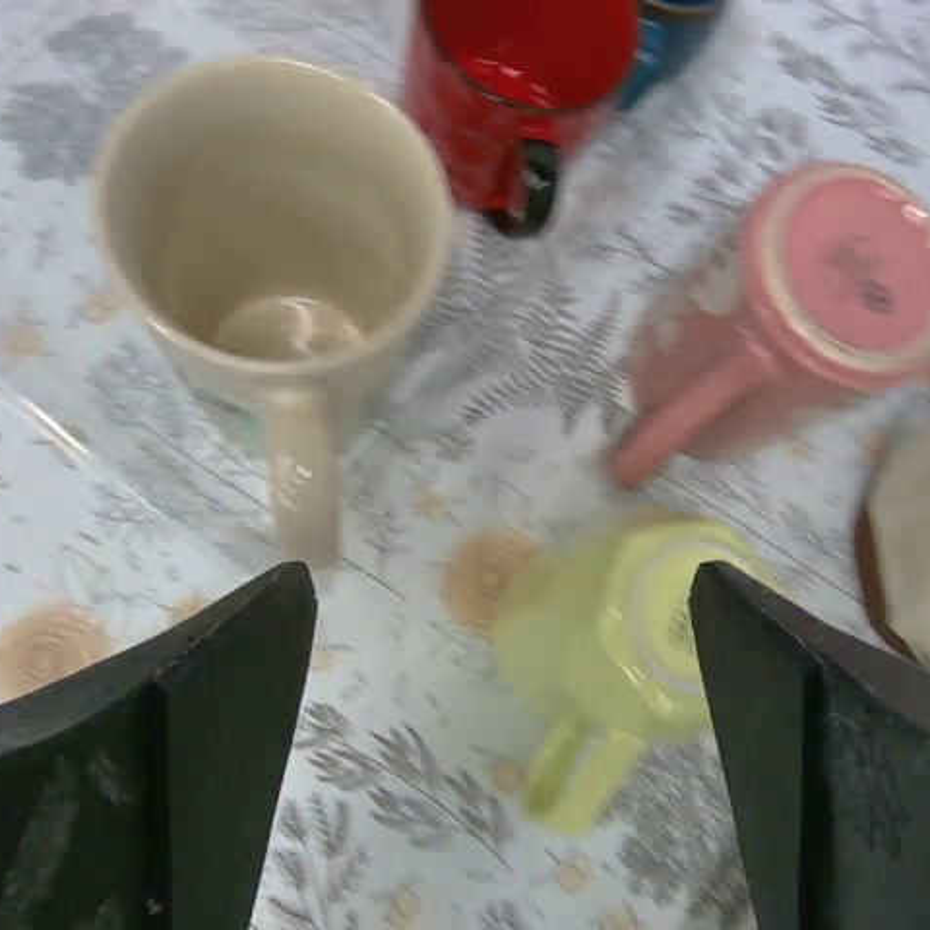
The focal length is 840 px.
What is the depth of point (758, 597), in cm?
11.8
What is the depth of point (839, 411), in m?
0.306
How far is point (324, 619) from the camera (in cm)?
33.5
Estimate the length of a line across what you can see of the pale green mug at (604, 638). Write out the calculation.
Real size ~ 8.1 cm
Edge pixels: (539, 557), (686, 739)
Apparent size = sqrt((686 - 539)**2 + (739 - 557)**2) = 234 px
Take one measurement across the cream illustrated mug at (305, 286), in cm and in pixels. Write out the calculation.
Real size ~ 8.6 cm
Edge pixels: (174, 366), (451, 198)
Apparent size = sqrt((451 - 174)**2 + (366 - 198)**2) = 324 px
